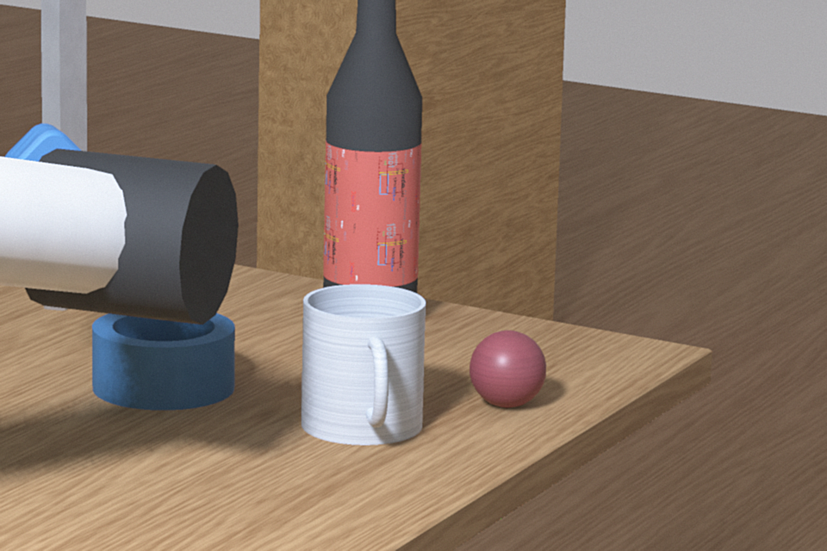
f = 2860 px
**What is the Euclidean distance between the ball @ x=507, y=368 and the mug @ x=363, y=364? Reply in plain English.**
The ball @ x=507, y=368 and the mug @ x=363, y=364 sit about 0.4ft from each other.

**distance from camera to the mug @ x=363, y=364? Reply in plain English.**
The picture puts the mug @ x=363, y=364 at a depth of 6.6ft.

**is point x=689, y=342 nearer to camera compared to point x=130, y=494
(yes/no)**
No.

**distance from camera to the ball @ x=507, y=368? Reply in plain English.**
The distance from the camera to the ball @ x=507, y=368 comes out to 6.8ft.

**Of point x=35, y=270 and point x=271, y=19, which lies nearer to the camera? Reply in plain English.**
When point x=35, y=270 and point x=271, y=19 are compared by distance to the camera, the closer is point x=35, y=270.

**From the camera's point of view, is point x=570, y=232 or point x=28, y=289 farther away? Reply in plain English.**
Looking at point x=28, y=289 and point x=570, y=232, the one further back is point x=570, y=232.

